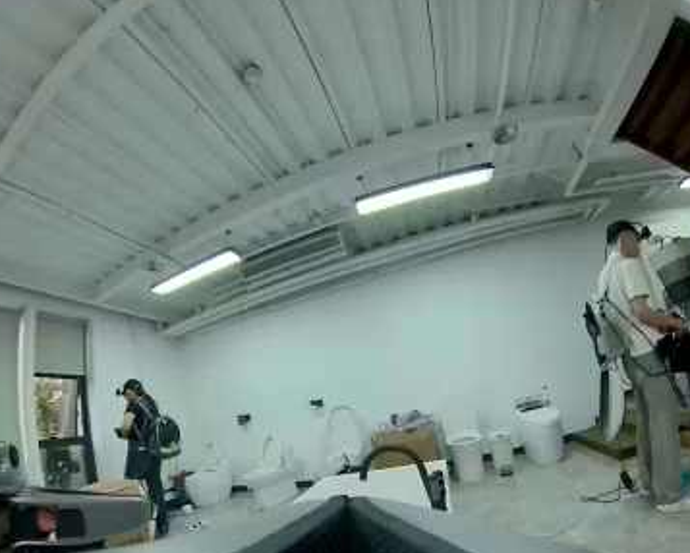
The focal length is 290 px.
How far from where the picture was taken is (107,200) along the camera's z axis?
284.5cm

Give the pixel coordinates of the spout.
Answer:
[389,449]

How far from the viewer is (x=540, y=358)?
3802mm

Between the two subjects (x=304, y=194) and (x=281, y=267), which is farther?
(x=281, y=267)

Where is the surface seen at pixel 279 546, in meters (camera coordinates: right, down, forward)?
(-0.018, 0.072, 0.057)

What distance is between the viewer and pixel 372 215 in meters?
4.421

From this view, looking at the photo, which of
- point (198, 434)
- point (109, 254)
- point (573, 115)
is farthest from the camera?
point (198, 434)

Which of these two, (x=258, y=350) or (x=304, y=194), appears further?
(x=258, y=350)

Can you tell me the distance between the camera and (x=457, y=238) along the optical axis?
14.955 ft

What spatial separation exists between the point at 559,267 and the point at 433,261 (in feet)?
6.818

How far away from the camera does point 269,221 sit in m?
4.075

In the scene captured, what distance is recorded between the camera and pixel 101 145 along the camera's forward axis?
226.9 centimetres

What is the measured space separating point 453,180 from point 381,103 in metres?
1.202

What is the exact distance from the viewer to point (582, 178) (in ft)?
12.317

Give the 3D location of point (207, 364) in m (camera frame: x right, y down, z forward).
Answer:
(-2.852, 1.724, 5.528)

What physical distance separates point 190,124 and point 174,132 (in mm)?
166

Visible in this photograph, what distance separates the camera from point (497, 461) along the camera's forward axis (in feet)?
9.211

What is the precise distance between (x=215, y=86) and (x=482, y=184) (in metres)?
3.564
